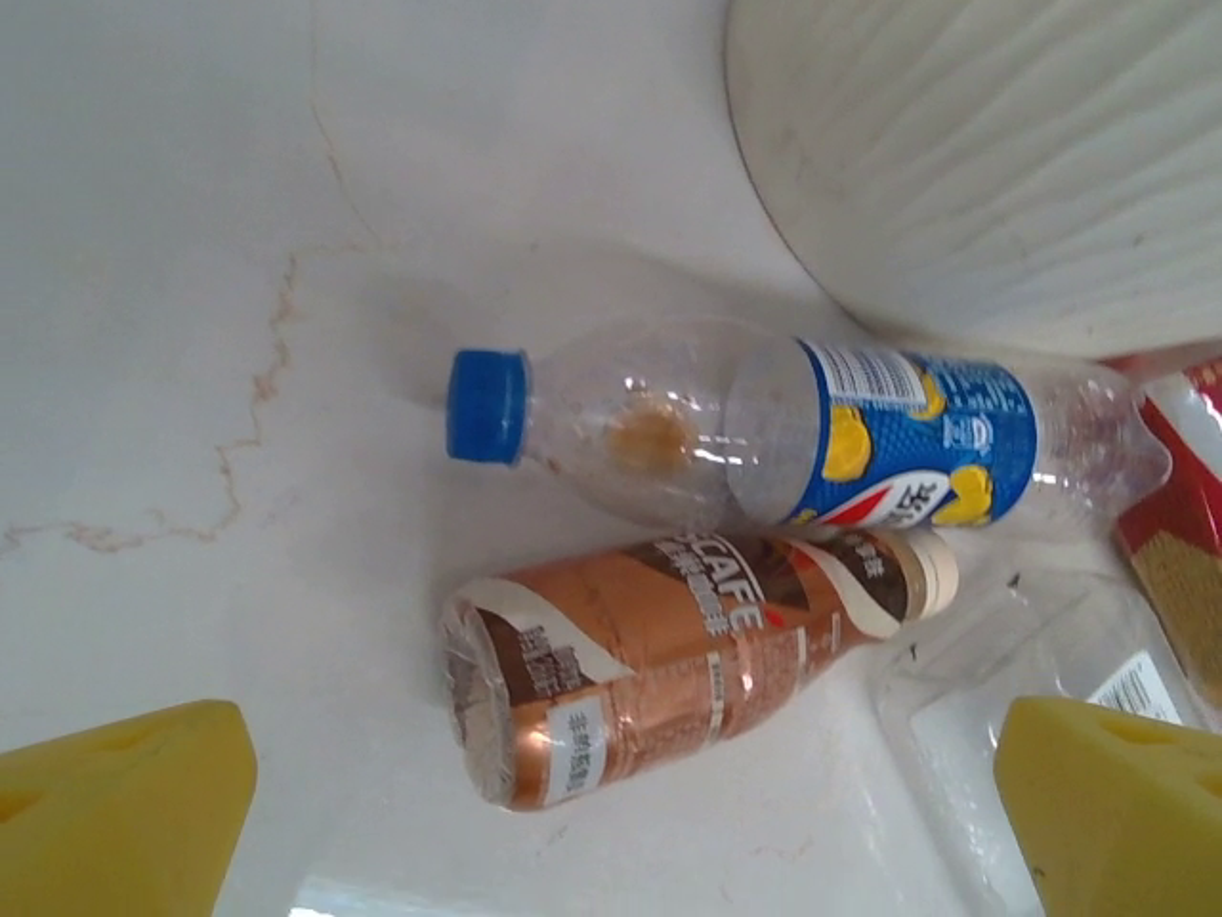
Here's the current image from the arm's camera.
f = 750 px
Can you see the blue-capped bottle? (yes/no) yes
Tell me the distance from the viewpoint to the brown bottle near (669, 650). 0.180 meters
